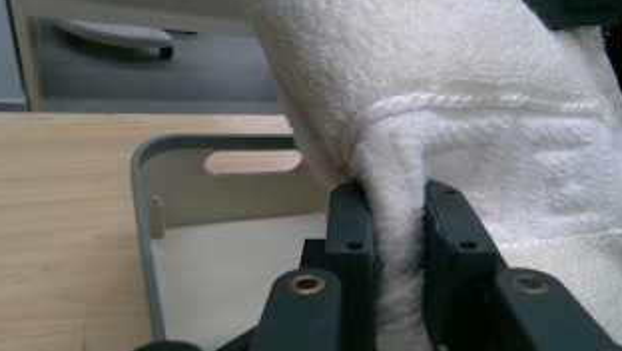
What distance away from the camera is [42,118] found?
0.460m

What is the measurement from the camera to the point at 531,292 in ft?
0.213

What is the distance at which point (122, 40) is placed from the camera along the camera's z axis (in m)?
1.775

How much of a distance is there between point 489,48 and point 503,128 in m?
0.025

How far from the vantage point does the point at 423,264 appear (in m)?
0.092

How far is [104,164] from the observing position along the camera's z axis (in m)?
0.427

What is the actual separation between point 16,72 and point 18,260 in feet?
3.885

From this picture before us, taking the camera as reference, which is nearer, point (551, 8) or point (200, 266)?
point (551, 8)

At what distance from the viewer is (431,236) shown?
0.086m

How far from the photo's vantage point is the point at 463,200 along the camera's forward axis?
9.2cm

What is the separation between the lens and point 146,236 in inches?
9.77

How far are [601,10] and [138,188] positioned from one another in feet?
0.849

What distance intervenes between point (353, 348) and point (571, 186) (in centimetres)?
9.1

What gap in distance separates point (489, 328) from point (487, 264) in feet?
0.039

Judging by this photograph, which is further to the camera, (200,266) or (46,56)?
(46,56)

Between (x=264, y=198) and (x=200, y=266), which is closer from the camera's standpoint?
(x=200, y=266)

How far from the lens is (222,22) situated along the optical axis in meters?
1.460

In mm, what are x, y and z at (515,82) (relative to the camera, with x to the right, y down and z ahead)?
(60, -27, 123)

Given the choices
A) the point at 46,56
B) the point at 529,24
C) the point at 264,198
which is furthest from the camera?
the point at 46,56

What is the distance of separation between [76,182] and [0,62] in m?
1.105

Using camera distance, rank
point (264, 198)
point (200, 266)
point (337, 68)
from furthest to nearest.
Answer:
point (264, 198)
point (200, 266)
point (337, 68)

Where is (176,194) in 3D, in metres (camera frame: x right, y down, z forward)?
(-0.106, 0.015, 0.353)

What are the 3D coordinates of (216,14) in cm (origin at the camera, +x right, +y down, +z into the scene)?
(-29.8, -51.2, 143.2)
